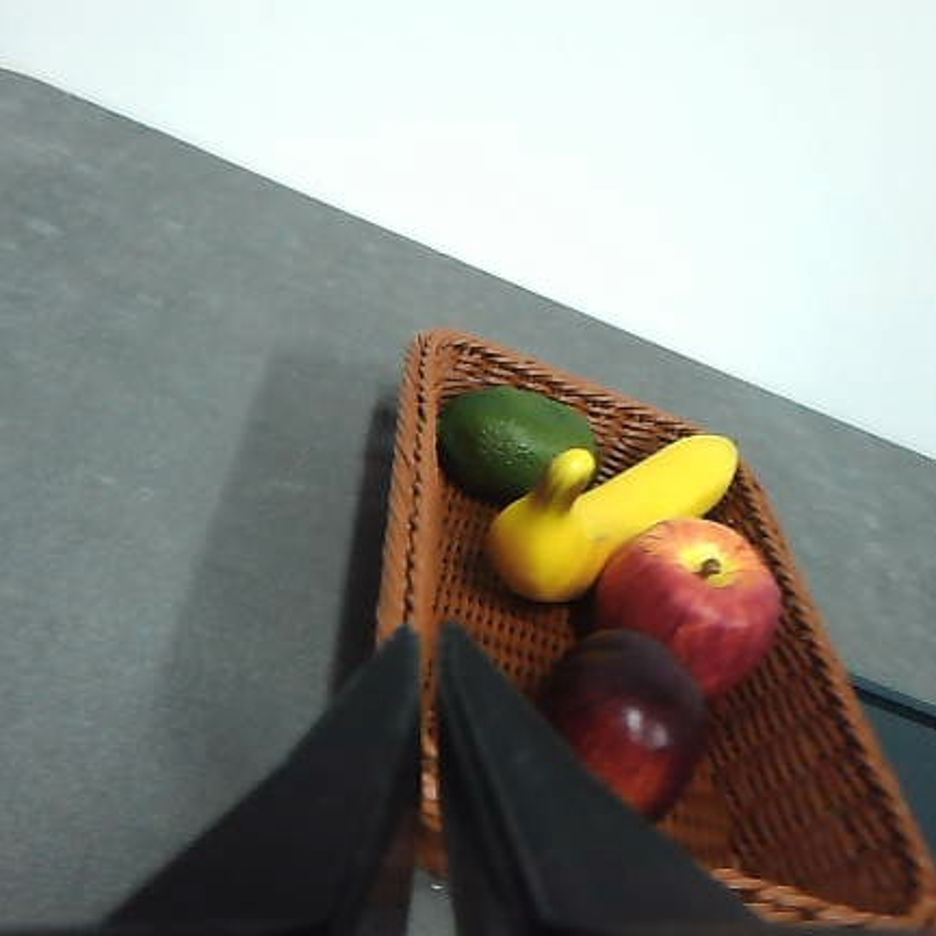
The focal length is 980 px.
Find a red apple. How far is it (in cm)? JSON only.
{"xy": [687, 601], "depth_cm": 37.7}
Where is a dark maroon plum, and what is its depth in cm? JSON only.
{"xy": [629, 716], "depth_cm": 31.5}
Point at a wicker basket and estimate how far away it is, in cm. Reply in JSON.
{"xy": [406, 544], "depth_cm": 34.1}
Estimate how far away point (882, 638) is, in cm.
55.9
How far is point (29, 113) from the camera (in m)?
0.655
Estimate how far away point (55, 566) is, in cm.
35.0
